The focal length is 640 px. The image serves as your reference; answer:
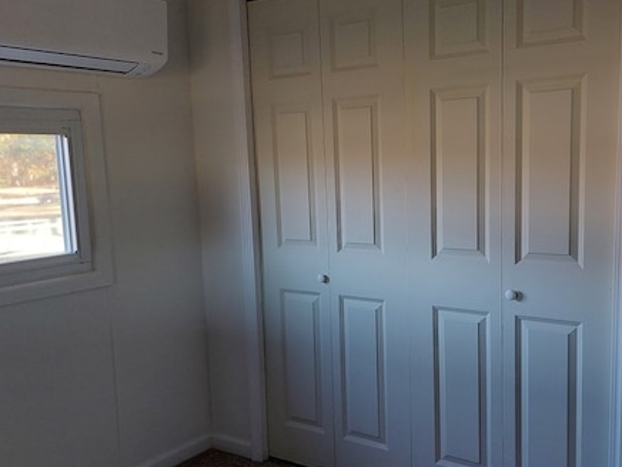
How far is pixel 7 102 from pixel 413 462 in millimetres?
1986

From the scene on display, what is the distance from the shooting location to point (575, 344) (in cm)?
204

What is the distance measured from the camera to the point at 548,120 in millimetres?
2007

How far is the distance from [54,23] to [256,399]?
5.60ft

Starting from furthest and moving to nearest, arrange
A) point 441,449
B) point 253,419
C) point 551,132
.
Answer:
1. point 253,419
2. point 441,449
3. point 551,132

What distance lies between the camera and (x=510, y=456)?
2.22m

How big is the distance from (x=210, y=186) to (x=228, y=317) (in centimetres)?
60

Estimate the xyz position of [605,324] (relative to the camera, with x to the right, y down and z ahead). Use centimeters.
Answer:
(93, 29, 196)

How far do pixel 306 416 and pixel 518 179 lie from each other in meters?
1.40

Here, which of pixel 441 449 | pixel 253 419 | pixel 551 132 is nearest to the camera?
pixel 551 132

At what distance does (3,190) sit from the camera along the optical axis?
7.65 ft

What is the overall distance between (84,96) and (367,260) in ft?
4.11

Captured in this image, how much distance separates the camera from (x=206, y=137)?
2883mm

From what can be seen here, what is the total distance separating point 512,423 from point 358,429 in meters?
0.68

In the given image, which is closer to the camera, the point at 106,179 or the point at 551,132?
the point at 551,132

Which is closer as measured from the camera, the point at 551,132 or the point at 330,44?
the point at 551,132

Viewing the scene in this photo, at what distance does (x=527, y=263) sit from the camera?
209 centimetres

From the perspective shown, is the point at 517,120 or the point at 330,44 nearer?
the point at 517,120

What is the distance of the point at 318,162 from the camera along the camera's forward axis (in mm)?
2572

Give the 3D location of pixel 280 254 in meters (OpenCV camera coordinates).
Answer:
(-0.13, 0.09, 2.76)

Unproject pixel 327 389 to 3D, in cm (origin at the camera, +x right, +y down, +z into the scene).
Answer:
(7, 66, 270)

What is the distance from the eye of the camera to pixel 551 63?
1990mm

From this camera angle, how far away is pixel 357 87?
7.99 ft
